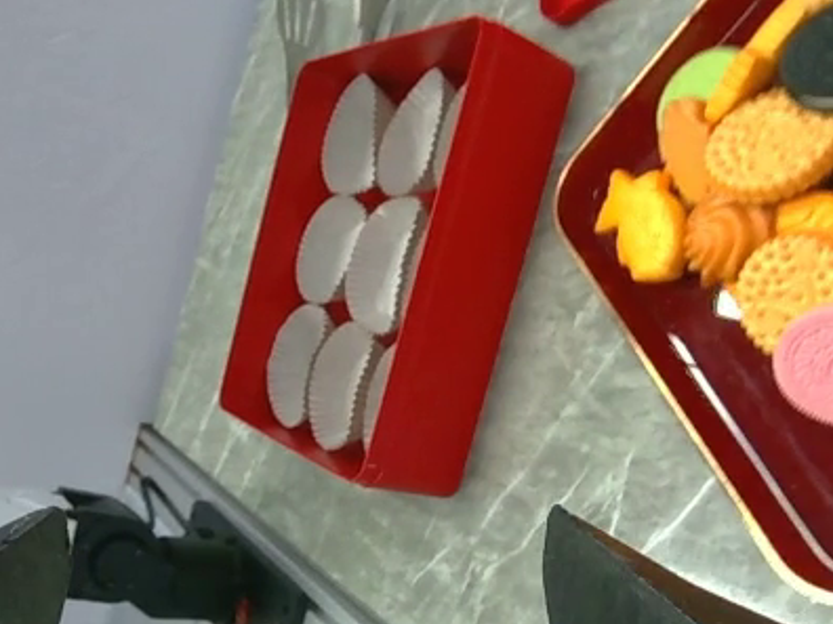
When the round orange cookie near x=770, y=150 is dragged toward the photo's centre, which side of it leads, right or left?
Left

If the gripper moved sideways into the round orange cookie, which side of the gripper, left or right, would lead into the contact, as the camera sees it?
Right

